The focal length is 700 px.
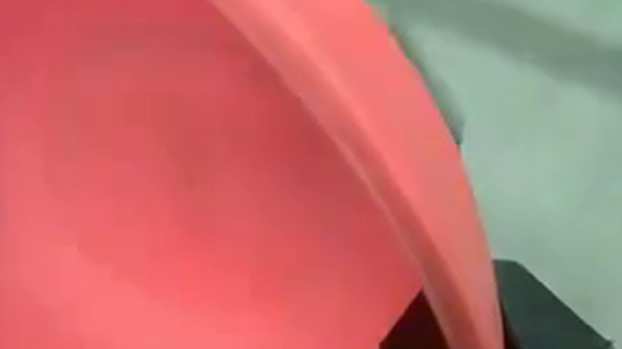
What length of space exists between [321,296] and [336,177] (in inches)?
0.93

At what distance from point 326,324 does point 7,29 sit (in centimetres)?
7.9

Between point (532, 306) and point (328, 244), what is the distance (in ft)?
0.168

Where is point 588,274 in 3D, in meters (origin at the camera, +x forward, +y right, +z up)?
(0.366, 0.151, -0.054)

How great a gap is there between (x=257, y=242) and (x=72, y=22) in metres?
0.052

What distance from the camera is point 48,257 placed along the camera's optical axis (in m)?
0.152

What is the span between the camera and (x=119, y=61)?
0.134 meters

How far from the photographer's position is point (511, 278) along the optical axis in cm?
9.3

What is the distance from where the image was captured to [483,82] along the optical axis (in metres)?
0.416

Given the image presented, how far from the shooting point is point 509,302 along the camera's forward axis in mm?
84

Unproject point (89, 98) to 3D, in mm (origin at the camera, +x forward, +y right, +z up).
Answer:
(140, -42, 15)

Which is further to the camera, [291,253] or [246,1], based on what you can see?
[291,253]

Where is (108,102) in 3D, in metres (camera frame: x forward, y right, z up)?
(0.139, -0.038, 0.014)

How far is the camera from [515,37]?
0.418 m

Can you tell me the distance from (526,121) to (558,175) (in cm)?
3.8

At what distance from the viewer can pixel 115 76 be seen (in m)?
0.136

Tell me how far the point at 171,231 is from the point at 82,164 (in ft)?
0.072

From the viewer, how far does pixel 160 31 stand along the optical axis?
4.99 inches

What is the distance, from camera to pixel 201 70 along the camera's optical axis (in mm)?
129
